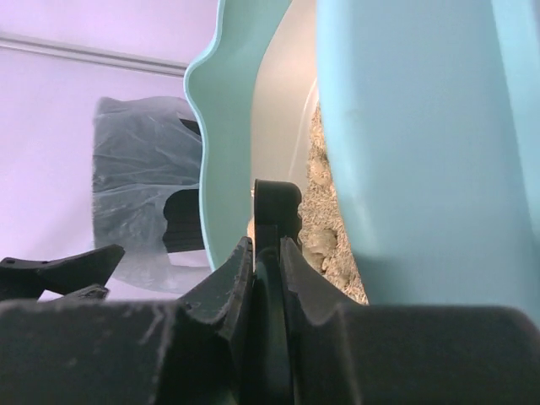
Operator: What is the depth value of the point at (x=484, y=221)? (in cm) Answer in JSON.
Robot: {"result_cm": 11.4}
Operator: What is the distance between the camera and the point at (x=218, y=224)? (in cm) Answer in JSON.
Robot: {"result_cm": 36.7}
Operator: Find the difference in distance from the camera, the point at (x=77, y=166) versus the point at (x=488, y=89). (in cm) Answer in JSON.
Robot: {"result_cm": 67.6}
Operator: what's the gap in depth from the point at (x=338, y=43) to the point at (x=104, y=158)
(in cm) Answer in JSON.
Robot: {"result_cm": 25.9}
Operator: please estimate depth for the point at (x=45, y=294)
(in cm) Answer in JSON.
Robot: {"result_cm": 35.0}
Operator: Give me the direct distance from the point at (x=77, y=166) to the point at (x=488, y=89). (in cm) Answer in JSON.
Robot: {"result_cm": 87.6}
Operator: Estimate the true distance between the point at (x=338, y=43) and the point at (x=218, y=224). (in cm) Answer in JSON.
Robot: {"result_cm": 27.5}
